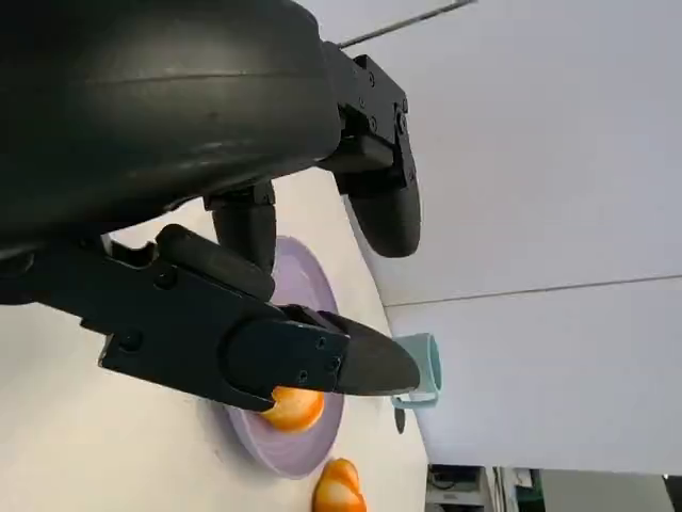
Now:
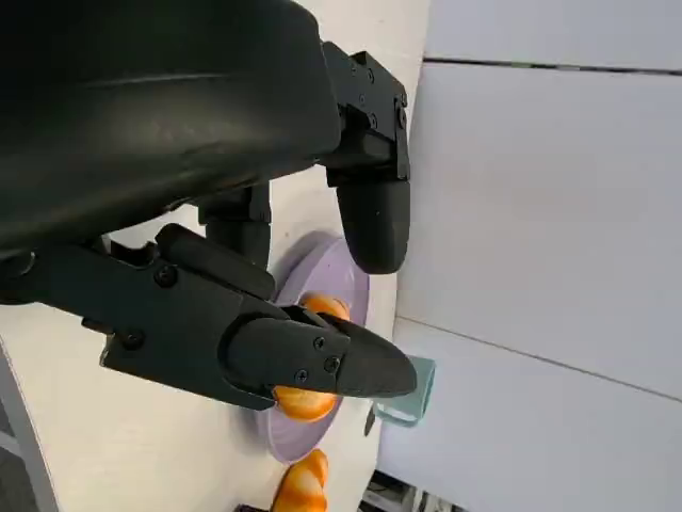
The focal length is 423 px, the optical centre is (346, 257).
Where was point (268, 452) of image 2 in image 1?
[276, 477]
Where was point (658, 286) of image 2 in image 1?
[606, 177]
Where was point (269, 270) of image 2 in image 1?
hidden
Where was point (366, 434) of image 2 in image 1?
[400, 431]
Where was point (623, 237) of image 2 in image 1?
[555, 143]
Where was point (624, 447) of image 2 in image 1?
[647, 344]
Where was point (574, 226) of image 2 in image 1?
[507, 152]
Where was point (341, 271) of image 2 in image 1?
[290, 275]
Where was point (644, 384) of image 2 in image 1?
[636, 275]
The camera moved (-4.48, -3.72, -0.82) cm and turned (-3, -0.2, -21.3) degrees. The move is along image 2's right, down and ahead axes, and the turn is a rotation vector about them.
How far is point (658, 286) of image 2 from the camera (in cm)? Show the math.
Same point in image 1: (606, 177)
Lens distortion: small
Corrected for the turn = (606, 177) rotated by (3, 0.2, 21.3) degrees = (625, 256)
Shift in x = 625 - 658 = -33 px
Pixels from centre = 625 - 346 = 279 px
Depth = (focal length * move right - pixels from centre * move ahead) / shift = (423 * (-4.48) - 279 * (-0.82)) / (-33) = (-1895.04 - (-228.78)) / (-33) = -1666.26 / (-33) = 50.5 cm
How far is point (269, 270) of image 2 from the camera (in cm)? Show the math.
Same point in image 1: hidden, so can't triangulate
Depth ≈ 31.2 cm
